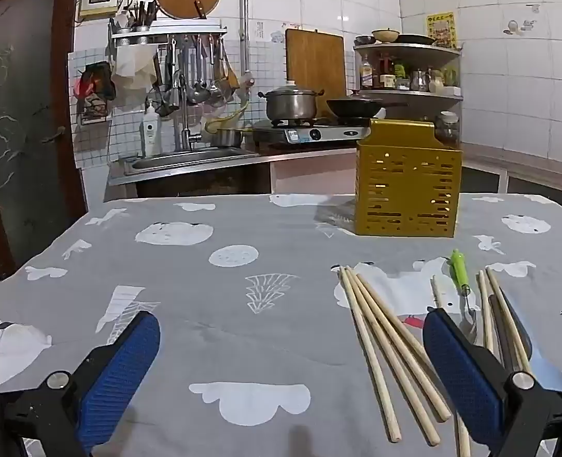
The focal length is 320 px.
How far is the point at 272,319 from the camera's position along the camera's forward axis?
0.898 feet

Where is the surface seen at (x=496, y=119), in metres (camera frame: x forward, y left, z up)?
(1.621, -1.373, 0.692)

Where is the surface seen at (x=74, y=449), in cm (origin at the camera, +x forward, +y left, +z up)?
(4.2, 4.1, -4.4)

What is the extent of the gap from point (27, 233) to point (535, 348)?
194.9cm

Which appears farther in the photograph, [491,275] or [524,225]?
[524,225]

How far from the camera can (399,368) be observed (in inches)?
7.86

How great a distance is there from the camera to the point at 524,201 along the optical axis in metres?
0.58

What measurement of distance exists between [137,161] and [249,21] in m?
1.00

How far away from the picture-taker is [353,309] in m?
0.28

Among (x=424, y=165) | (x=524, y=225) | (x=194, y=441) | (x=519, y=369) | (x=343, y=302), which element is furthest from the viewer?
(x=524, y=225)

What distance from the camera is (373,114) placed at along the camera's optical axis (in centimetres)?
161.8

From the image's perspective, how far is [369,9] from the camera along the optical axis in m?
1.86

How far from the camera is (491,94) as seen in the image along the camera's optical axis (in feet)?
5.25

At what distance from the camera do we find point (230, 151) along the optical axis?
1.36m

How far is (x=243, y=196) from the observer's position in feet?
2.09

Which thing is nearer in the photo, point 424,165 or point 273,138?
point 424,165

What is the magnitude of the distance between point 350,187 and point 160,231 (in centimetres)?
120.4

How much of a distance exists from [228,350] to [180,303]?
87 millimetres

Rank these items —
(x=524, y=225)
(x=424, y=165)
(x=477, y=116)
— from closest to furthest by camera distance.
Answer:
(x=424, y=165), (x=524, y=225), (x=477, y=116)

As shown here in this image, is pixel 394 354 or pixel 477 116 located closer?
pixel 394 354

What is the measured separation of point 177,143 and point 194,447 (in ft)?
5.09

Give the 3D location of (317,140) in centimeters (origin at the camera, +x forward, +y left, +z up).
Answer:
(135.8, -15.8, 38.4)

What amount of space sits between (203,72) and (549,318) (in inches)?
65.98
